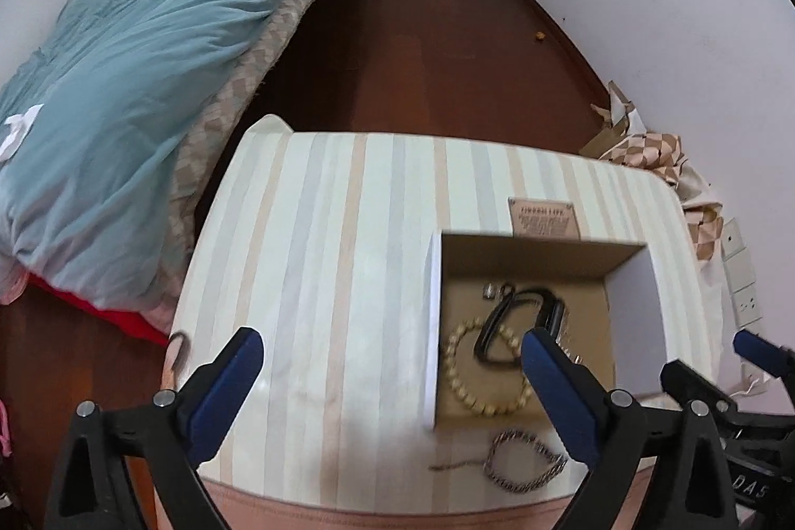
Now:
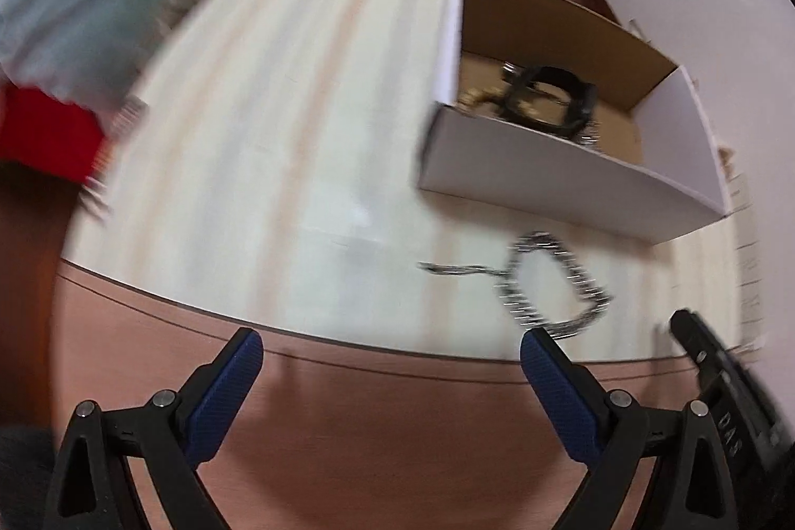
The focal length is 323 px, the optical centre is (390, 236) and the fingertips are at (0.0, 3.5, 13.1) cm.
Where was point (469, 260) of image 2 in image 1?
[461, 457]
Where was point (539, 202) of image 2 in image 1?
[510, 410]
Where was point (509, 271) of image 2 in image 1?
[490, 458]
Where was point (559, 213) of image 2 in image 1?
[525, 416]
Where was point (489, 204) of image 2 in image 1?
[473, 420]
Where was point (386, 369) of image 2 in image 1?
[410, 525]
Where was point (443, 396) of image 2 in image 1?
out of view
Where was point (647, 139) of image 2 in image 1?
[614, 307]
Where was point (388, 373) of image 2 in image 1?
[411, 527]
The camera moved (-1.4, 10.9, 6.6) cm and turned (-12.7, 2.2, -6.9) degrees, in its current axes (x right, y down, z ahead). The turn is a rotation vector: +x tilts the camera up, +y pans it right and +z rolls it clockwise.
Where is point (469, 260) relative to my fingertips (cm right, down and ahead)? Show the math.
Same point in image 1: (461, 457)
Lens distortion: too large to triangulate
Depth ≈ 15.9 cm
Right of the camera = (x - centre x) · depth / focal length = (469 - 390) · 15.9 / 323 = 3.9 cm
Down from the camera = (y - centre y) · depth / focal length = (260 - 236) · 15.9 / 323 = 1.2 cm
From the fingertips = (right, down, depth) - fingertips = (3.9, 1.2, 15.9) - (0.0, 3.5, 13.1) = (3.9, -2.3, 2.8) cm
Is that point where the fingertips would close? no
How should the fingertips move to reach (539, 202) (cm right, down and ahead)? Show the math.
Same point in image 1: (510, 410)
Lens distortion: too large to triangulate
Depth ≈ 15.3 cm
Right of the camera ≈ 7.6 cm
Down from the camera ≈ -1.7 cm
From the fingertips = (right, down, depth) - fingertips = (7.6, -1.7, 15.3) - (0.0, 3.5, 13.1) = (7.6, -5.2, 2.2) cm
Is that point where the fingertips would close? no
